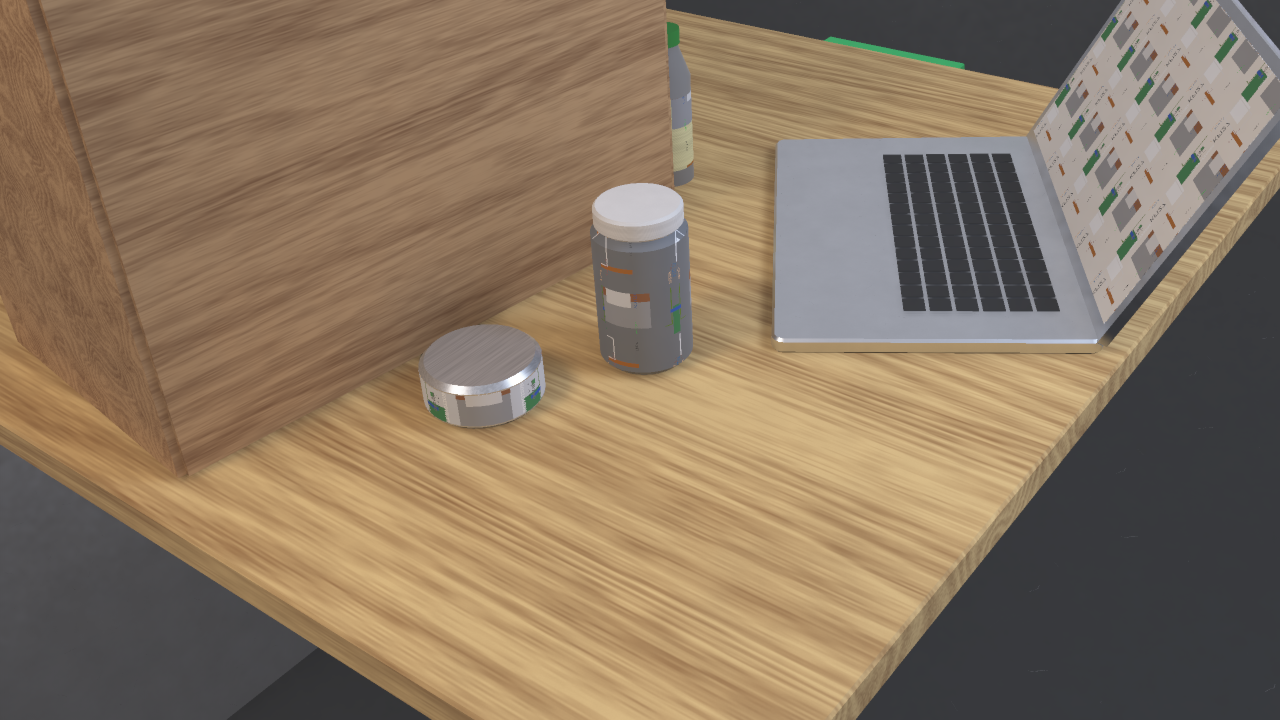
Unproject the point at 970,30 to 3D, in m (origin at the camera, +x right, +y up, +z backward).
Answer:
(0.981, 0.978, -3.953)

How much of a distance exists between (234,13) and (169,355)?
213 millimetres

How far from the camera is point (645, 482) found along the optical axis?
33.20 inches

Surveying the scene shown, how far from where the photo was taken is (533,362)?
90.3cm

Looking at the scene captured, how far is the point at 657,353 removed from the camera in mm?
927

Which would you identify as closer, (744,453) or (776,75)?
(744,453)

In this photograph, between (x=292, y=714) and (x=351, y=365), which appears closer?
(x=351, y=365)

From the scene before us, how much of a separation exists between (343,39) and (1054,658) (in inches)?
57.29

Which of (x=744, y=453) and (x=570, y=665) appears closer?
(x=570, y=665)

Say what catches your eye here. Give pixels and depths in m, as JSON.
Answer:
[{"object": "jar", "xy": [642, 278], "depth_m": 0.893}]

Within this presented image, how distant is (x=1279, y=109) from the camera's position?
32.68 inches

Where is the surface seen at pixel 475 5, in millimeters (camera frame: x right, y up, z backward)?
(-111, 239, -897)

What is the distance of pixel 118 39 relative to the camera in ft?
2.402

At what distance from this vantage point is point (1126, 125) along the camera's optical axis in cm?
102.2

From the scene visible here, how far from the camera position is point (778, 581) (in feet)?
2.500

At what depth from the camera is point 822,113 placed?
1.302 meters

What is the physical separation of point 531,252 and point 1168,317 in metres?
0.481

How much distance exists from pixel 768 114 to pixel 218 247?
25.28 inches
